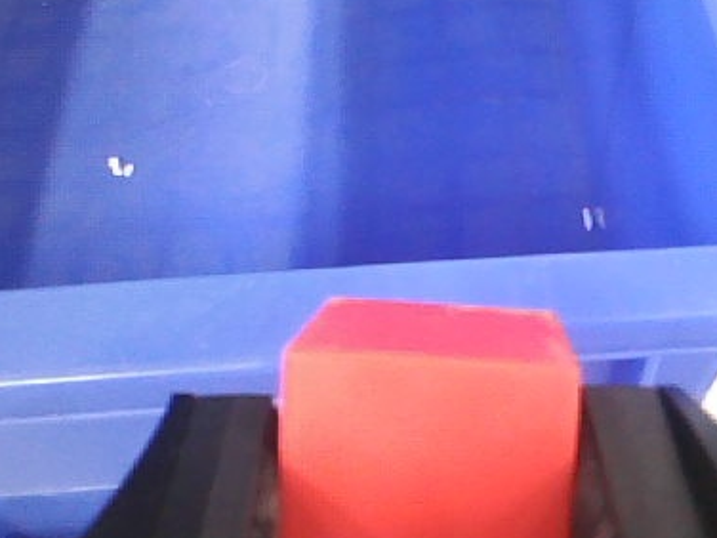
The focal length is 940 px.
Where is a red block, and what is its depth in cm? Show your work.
Location: (430, 416)
Edge pixels: (281, 466), (572, 485)
Span in the image = √((572 - 281)² + (485 - 466)²) = 292 px
True span ≈ 3.2 cm
Depth = focal length × true span / span in the image = 940 × 3.2 / 292 = 10.3 cm
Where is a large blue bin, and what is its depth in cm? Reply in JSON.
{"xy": [235, 48], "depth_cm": 47.7}
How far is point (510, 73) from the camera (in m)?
0.46
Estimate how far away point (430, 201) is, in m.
0.41
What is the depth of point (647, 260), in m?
0.19
